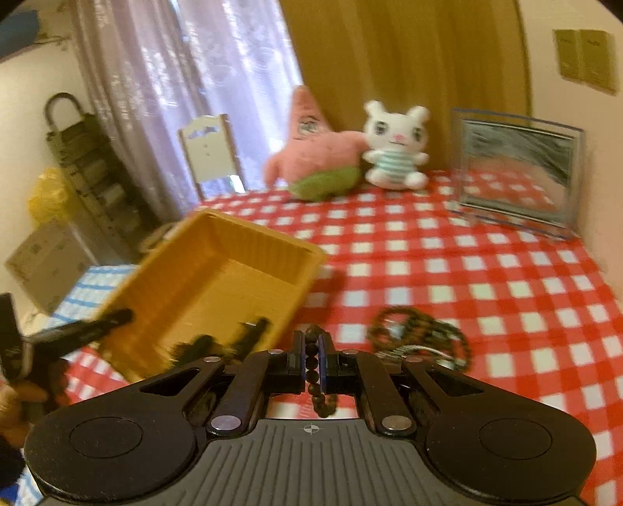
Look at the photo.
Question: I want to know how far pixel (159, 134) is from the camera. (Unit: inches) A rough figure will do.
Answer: 61

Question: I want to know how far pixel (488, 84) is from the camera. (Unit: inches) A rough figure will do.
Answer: 17

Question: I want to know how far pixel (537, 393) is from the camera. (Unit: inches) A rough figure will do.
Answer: 8

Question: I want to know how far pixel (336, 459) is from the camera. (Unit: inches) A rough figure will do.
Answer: 2

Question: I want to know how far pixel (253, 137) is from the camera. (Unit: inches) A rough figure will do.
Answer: 58

